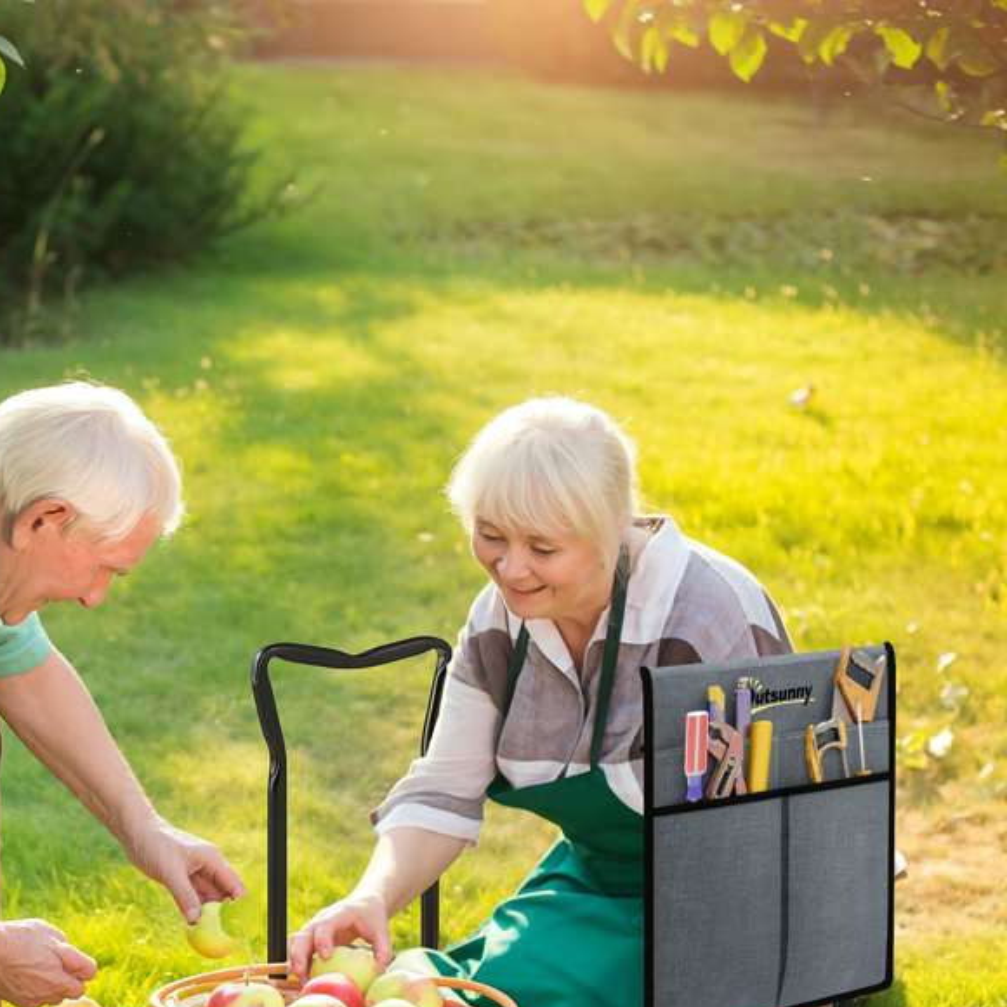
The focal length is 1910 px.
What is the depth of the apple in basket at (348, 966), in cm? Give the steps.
Opposite edges: (310, 968), (382, 968)
Actual span ≈ 13.0 cm
Span in the image = 382 - 310 = 72 px
Depth = focal length · actual span / span in the image = 1910 · 13.0 / 72 = 344.9 cm
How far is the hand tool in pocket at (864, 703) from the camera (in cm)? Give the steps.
Opposite edges: (862, 647), (857, 775)
Actual span ≈ 23.0 cm
Span in the image = √((862 - 857)² + (775 - 647)²) = 128 px
Depth = focal length · actual span / span in the image = 1910 · 23.0 / 128 = 343.2 cm
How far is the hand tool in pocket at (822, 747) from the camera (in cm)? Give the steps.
Opposite edges: (821, 721), (821, 782)
Actual span ≈ 10.9 cm
Span in the image = 782 - 721 = 61 px
Depth = focal length · actual span / span in the image = 1910 · 10.9 / 61 = 341.3 cm
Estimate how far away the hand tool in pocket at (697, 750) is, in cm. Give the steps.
Opposite edges: (697, 710), (695, 801)
Actual span ≈ 15.2 cm
Span in the image = √((697 - 695)² + (801 - 710)²) = 91 px
Depth = focal length · actual span / span in the image = 1910 · 15.2 / 91 = 319.0 cm
